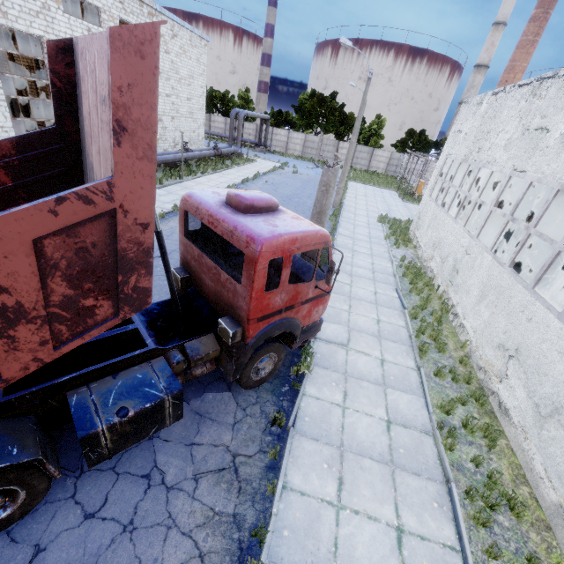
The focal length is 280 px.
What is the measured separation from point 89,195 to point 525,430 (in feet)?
28.7

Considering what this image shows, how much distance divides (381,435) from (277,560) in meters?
3.01

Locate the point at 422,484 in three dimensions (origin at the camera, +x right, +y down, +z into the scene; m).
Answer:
(2.63, 3.78, 5.28)

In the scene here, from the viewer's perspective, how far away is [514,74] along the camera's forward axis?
61.7 metres

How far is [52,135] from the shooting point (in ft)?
14.1

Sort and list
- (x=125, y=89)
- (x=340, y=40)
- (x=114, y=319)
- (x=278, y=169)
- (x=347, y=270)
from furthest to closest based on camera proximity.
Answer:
(x=278, y=169) > (x=340, y=40) > (x=347, y=270) > (x=114, y=319) > (x=125, y=89)

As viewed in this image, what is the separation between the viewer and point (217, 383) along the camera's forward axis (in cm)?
640

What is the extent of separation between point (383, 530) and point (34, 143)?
8110 mm

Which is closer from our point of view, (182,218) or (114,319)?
(114,319)

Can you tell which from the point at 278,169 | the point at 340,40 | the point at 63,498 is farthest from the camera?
the point at 278,169

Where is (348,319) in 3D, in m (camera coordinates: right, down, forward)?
(2.24, 1.26, 9.48)

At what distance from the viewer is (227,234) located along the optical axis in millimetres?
4863

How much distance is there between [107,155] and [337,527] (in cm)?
640

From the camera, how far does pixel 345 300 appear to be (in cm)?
1048

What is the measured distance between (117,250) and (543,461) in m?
8.20

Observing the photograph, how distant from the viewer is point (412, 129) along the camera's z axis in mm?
46438

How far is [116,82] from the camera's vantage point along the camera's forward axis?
220 centimetres

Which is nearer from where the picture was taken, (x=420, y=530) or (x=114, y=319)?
(x=114, y=319)

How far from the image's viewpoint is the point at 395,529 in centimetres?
459

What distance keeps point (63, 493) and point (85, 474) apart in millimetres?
308

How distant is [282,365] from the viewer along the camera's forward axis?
721cm

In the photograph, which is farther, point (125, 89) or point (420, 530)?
point (420, 530)

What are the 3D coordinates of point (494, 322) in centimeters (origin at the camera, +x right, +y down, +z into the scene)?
(607, 117, 805)
